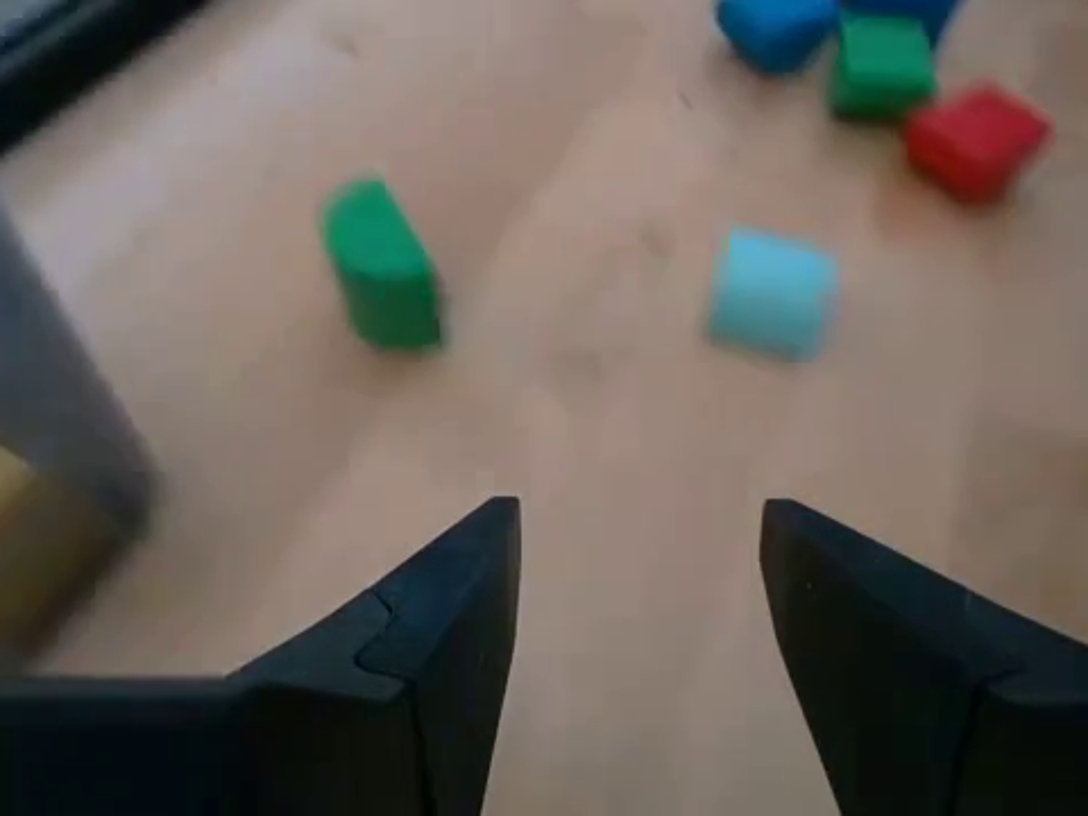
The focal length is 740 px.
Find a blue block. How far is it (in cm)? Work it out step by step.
Location: (776, 284)
Endpoints: (714, 280), (831, 309)
Size in pixels = √((831 - 714)² + (309 - 280)²) = 121 px
Actual size ≈ 3.2 cm
Distance from the camera = focal length × actual size / size in pixels = 740 × 3.2 / 121 = 19.6 cm
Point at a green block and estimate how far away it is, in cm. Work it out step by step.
Location: (372, 245)
Endpoints: (353, 182), (410, 347)
Size in pixels = √((410 - 353)² + (347 - 182)²) = 175 px
Actual size ≈ 4.5 cm
Distance from the camera = focal length × actual size / size in pixels = 740 × 4.5 / 175 = 19.0 cm
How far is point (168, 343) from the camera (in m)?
0.198
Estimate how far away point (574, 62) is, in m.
0.276
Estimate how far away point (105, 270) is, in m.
0.210
